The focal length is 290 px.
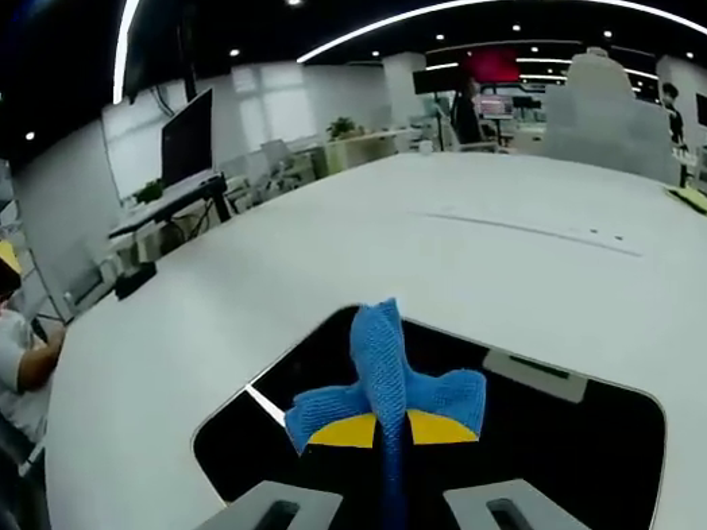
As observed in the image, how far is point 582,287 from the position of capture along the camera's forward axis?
174mm

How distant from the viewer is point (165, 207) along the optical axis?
1.729 feet

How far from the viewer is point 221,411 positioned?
0.478 ft

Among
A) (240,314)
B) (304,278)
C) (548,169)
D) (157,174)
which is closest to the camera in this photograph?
(240,314)

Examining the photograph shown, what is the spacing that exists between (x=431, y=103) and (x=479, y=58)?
125.8cm

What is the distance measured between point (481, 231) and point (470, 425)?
244 mm

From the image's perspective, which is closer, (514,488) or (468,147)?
(514,488)

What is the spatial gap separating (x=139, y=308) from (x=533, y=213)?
564 millimetres

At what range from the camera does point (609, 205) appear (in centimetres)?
30.5

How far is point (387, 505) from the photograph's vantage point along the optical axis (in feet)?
0.241

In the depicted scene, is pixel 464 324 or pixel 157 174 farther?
pixel 157 174

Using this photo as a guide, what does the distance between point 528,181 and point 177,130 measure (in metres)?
0.929

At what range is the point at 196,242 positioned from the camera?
55.2 centimetres

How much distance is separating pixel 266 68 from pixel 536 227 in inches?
219.90

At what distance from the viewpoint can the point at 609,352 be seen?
0.116 metres

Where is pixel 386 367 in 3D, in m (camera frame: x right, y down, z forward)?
(0.014, 0.044, 0.116)

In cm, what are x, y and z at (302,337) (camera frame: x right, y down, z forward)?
(-3.6, 5.1, 19.5)

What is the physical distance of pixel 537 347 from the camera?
141 millimetres

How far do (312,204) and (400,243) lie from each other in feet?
1.002

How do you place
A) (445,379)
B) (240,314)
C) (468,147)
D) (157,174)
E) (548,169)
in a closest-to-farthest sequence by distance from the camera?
(445,379)
(240,314)
(548,169)
(468,147)
(157,174)

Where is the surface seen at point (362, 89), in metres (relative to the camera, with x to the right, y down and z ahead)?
(0.107, -3.849, 5.386)

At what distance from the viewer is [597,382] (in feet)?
0.327

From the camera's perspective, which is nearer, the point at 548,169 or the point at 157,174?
the point at 548,169
